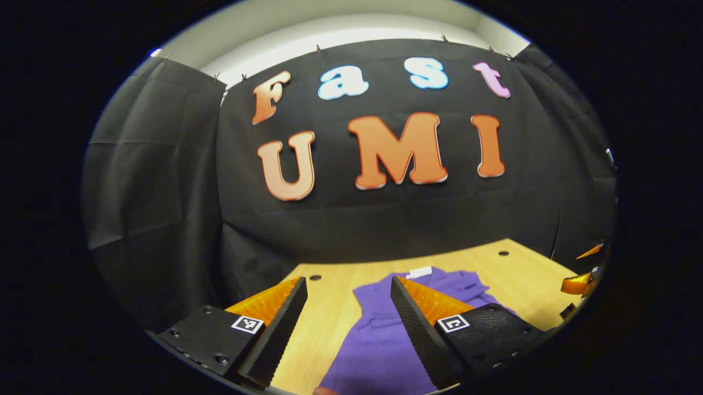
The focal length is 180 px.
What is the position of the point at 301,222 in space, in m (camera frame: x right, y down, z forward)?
(-0.234, 0.134, 0.816)

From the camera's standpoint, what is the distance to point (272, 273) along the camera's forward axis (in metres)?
0.891

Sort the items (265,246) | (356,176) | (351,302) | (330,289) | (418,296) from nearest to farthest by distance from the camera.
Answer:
1. (418,296)
2. (351,302)
3. (330,289)
4. (356,176)
5. (265,246)

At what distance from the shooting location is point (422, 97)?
637 mm

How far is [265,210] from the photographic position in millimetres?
839

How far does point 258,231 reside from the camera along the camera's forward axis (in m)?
0.864

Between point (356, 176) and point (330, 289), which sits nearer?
point (330, 289)

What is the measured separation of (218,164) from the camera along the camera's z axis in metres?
0.854

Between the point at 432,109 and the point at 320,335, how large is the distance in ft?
3.258

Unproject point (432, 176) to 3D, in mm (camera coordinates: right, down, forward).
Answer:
(330, -101, 680)

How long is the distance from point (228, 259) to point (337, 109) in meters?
1.099

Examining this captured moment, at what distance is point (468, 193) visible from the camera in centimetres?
66.4

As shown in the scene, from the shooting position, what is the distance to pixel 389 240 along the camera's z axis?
76.9 centimetres

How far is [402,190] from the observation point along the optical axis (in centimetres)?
71.8

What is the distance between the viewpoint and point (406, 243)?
2.493 ft

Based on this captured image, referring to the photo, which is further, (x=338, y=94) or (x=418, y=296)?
(x=338, y=94)

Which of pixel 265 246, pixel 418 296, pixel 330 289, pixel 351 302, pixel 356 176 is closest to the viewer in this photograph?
pixel 418 296

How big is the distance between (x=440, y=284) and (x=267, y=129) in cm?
105.5

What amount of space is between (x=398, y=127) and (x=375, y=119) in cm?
10.1

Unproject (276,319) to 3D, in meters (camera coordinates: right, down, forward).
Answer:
(-0.041, 0.077, 0.072)

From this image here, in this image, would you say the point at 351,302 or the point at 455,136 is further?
the point at 455,136

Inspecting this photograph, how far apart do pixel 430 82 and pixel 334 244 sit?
0.988 meters

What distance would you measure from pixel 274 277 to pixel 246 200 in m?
0.530
